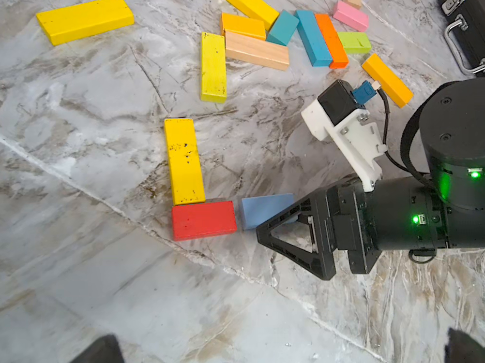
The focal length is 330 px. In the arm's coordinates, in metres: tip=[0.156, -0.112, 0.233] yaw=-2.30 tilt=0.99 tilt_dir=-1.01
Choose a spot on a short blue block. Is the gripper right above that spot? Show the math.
Short blue block: at (315, 46)
Where the gripper would land: (179, 344)
Gap right in the image ≈ 0.140 m
Gap up in the image ≈ 0.364 m
Image right, in the arm's axes = (cos(yaw), sin(yaw)) = (cos(-2.30), sin(-2.30)) = (-0.666, -0.746)
Image up, in the arm's axes = (-sin(yaw), cos(yaw)) = (0.746, -0.666)
Move = gap right · image right + gap up · image up = 0.140 · (-0.666, -0.746) + 0.364 · (0.746, -0.666) = (0.178, -0.347) m
Goal = tip + move = (0.156, -0.112) + (0.178, -0.347) = (0.334, -0.459) m
Length of the move = √(0.178² + (-0.347)²) = 0.390 m
Lined up (within 0.02 m)? 0.390 ≥ 0.02, so no
